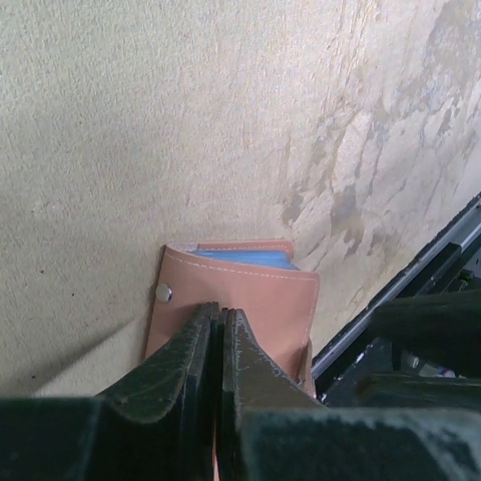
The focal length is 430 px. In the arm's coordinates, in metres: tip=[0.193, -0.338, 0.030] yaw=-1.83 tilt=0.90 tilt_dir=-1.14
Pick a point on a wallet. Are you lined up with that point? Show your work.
Wallet: pixel (237, 275)
Where the gripper would land if it went straight down: (179, 294)
Offset right in the image ≈ 0.013 m
Offset up in the image ≈ 0.010 m
Image right, in the arm's axes = (cos(yaw), sin(yaw)) = (cos(-1.83), sin(-1.83)) = (-0.256, -0.967)
Image up, in the arm's axes = (-sin(yaw), cos(yaw)) = (0.967, -0.256)
Move = offset right × image right + offset up × image up = 0.013 × (-0.256, -0.967) + 0.010 × (0.967, -0.256) = (0.006, -0.015) m
Target = tip + move = (0.193, -0.338) + (0.006, -0.015) = (0.199, -0.353) m
Distance to move = √(0.006² + (-0.015)²) = 0.016 m
Lined up (within 0.02 m)? 0.016 < 0.02, so yes
